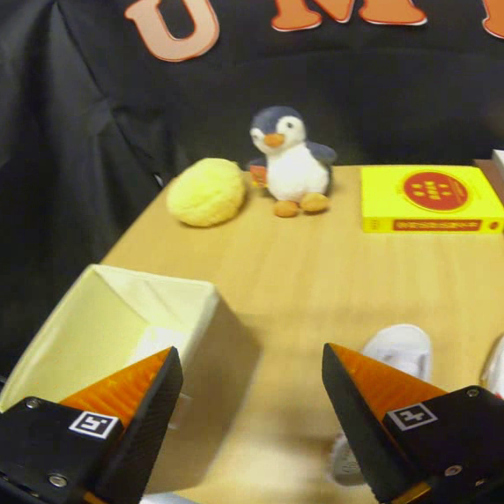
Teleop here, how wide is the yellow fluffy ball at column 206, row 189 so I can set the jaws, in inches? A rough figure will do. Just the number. 6
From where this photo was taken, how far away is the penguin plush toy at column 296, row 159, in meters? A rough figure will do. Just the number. 0.50
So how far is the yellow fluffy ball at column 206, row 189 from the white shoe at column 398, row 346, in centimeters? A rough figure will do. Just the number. 43
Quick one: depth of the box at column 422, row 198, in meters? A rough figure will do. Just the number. 0.43
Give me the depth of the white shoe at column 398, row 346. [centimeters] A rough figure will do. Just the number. 27
